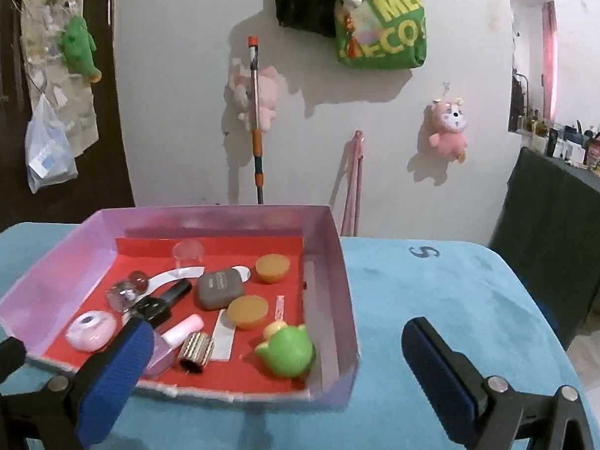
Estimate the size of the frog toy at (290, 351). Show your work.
True size ≈ 3.9 cm
Endpoints: (269, 369), (308, 336)
Apparent size = √((308 - 269)² + (369 - 336)²) = 51 px
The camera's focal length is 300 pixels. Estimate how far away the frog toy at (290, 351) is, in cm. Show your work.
Distance from the camera = focal length · true size / apparent size = 300 · 3.9 / 51 = 22.9 cm
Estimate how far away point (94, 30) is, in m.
0.884
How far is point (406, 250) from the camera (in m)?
0.385
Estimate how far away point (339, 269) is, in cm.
26.6
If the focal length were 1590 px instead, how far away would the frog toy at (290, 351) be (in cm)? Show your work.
Distance from the camera = focal length · true size / apparent size = 1590 · 3.9 / 51 = 121.6 cm
